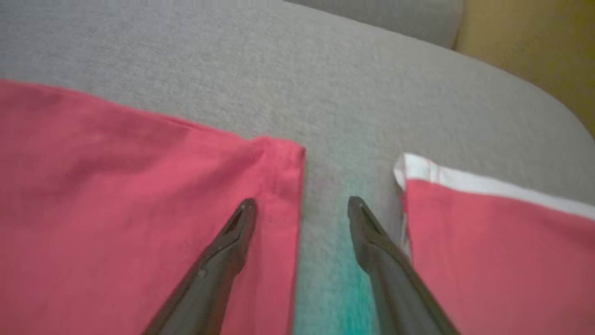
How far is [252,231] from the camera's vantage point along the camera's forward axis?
0.096 metres

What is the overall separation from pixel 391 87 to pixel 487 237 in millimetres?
109

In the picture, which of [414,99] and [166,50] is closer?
[166,50]

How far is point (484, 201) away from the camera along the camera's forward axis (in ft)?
0.330

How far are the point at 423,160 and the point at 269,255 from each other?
0.084 metres

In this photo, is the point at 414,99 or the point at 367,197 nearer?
the point at 367,197

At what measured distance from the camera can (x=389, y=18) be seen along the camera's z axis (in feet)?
0.935

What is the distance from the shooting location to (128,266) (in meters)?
0.084

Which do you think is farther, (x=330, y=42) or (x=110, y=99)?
(x=330, y=42)

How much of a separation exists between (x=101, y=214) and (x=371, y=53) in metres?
0.190

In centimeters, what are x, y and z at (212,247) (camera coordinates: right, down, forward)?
(-3.0, 2.1, 7.9)

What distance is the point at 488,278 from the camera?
3.25 inches

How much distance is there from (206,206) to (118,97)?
76 millimetres

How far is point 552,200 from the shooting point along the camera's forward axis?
4.10 inches

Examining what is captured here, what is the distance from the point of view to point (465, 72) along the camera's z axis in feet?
0.612

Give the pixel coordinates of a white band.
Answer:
(477, 182)

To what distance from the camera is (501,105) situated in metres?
0.177

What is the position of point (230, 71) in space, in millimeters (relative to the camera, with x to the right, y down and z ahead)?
(-40, -67, 133)
